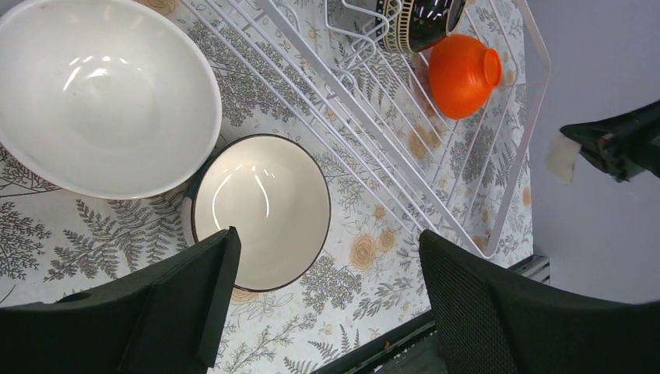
In image coordinates, is the end effector's position left of the dish rack at pixel (310, 87)?
A: No
B: Yes
A
Along the horizontal axis, is the black bowl at pixel (427, 19) right of the end effector?
A: Yes
B: No
A
Which direction, right or left, gets the black bowl at pixel (427, 19) over to the white bowl at pixel (258, 190)?
A: left
B: right
A
Which vertical direction in the frame gets the black bowl at pixel (427, 19) over to the dish rack at pixel (310, 87)?
A: down
B: up
A
On screen, must the white bowl at pixel (258, 190) move down or up to reach the dish rack at pixel (310, 87)?
A: up
B: down
A
